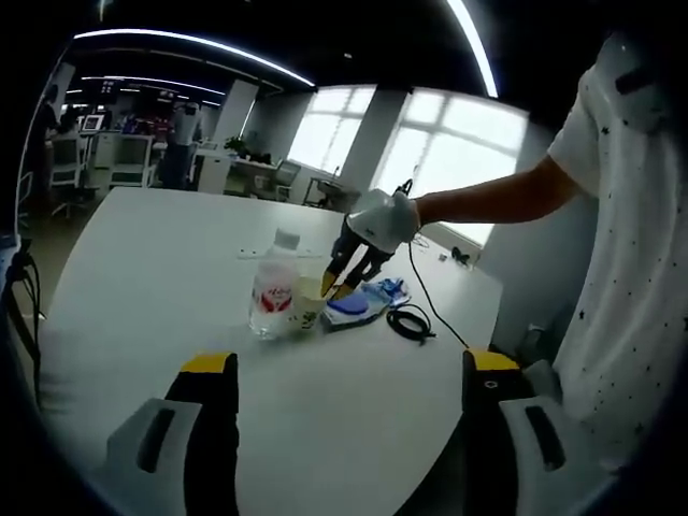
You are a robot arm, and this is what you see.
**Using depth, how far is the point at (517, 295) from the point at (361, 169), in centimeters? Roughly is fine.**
271 centimeters

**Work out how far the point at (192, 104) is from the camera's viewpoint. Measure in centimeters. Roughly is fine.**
169 centimeters

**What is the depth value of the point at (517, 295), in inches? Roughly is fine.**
76 inches

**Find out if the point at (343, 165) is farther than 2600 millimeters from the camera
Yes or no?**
yes

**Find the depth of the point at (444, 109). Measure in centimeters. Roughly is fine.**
238 centimeters

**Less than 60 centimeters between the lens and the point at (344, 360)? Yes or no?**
yes

